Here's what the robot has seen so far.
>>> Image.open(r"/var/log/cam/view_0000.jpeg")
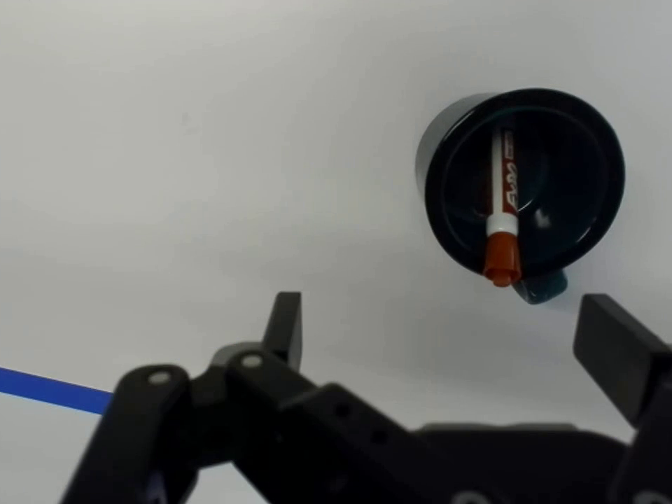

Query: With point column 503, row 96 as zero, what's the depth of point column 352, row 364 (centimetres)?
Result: 15.1 centimetres.
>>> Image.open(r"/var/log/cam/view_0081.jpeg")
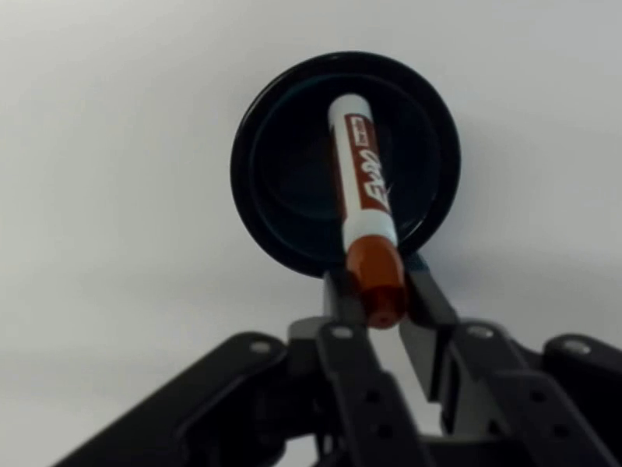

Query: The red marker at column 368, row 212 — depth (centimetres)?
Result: 18.7 centimetres.
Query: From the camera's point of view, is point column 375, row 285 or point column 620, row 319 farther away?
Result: Point column 620, row 319.
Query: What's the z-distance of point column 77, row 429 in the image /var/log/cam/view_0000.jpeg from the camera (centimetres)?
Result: 43.5 centimetres.
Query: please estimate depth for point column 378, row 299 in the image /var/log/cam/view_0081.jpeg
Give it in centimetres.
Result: 16.2 centimetres.
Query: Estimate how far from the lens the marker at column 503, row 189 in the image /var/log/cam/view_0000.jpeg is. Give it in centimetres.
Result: 28.6 centimetres.
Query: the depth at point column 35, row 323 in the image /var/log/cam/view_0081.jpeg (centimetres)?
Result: 35.1 centimetres.
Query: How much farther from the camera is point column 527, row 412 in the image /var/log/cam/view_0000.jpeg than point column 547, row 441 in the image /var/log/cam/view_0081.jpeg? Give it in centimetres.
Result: 32.9 centimetres.
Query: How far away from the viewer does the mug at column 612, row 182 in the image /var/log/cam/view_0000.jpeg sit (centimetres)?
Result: 26.5 centimetres.
